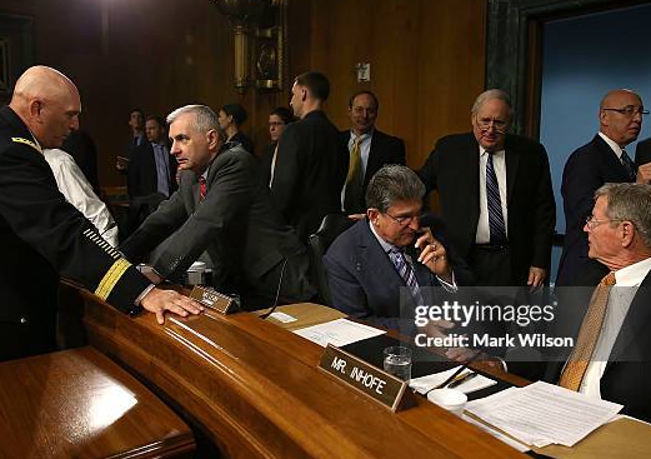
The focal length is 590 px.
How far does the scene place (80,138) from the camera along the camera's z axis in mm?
4736

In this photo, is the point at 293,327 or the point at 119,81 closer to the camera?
the point at 293,327

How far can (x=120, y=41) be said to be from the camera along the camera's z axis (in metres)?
8.29

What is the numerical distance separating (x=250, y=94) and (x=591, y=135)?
360cm

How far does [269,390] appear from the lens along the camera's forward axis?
3.54 ft

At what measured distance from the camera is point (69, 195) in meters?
3.02

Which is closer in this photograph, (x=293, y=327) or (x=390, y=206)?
(x=293, y=327)

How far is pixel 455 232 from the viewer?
10.3 feet

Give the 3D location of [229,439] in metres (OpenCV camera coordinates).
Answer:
(-0.19, 0.41, 1.15)

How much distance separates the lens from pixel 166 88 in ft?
26.8

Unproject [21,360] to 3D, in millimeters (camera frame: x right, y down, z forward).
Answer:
(-763, 330, 1496)

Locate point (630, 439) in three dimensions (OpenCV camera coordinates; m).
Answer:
(0.58, 0.40, 1.11)

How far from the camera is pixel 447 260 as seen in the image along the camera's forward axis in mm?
2352

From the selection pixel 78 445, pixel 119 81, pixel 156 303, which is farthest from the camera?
pixel 119 81

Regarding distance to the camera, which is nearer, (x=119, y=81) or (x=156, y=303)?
(x=156, y=303)

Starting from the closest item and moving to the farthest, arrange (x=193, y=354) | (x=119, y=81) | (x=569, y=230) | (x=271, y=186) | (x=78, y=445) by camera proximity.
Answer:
(x=78, y=445), (x=193, y=354), (x=569, y=230), (x=271, y=186), (x=119, y=81)

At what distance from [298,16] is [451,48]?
2001 mm

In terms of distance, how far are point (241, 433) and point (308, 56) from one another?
5.20 metres

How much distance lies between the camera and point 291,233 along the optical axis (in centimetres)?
271

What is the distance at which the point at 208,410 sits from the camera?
1.22m

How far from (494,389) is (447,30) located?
373 centimetres

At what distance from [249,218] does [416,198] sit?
80 centimetres

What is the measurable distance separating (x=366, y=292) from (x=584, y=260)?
100 centimetres
